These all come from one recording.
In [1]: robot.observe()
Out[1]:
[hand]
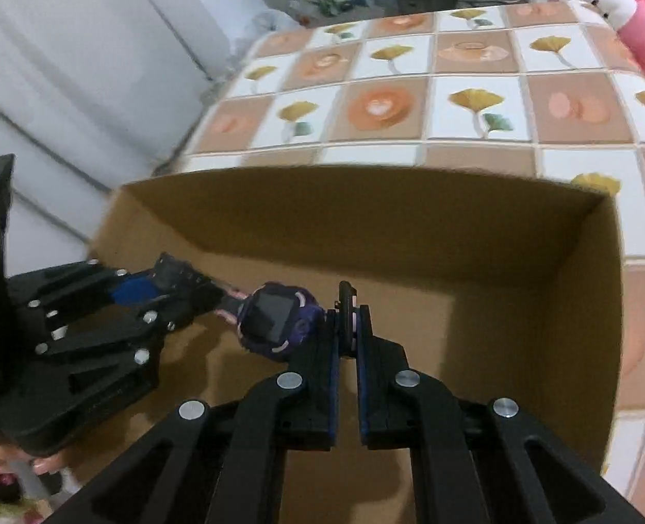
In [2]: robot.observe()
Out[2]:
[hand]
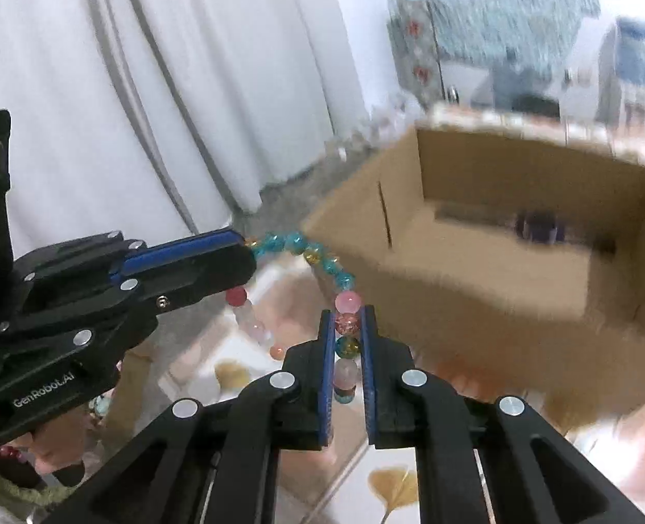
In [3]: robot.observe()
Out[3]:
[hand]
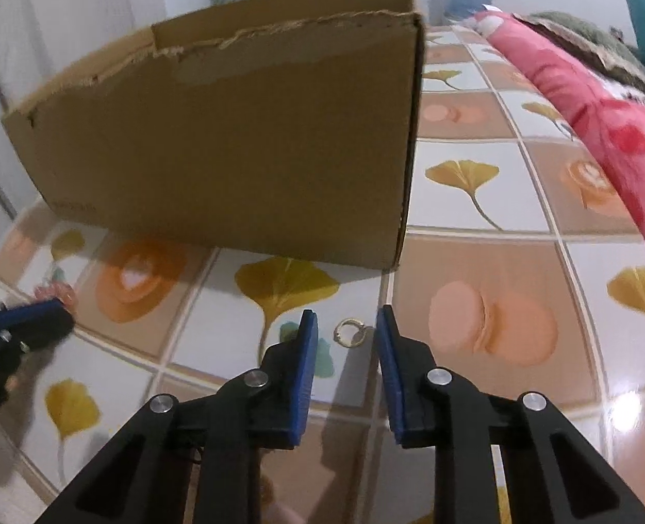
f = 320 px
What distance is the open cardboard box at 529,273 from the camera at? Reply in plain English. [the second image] Relative to the camera, the open cardboard box at 529,273 sits at a depth of 270 mm.
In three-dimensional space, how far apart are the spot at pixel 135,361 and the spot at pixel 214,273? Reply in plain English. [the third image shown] The real-world distance between the spot at pixel 135,361 and the spot at pixel 214,273 is approximately 63 mm.
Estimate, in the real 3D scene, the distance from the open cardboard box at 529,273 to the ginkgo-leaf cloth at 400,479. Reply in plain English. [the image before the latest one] From the open cardboard box at 529,273 to the ginkgo-leaf cloth at 400,479 it is 227 mm.
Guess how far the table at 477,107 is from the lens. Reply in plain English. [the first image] Seen from the camera, the table at 477,107 lies at a depth of 236 mm.
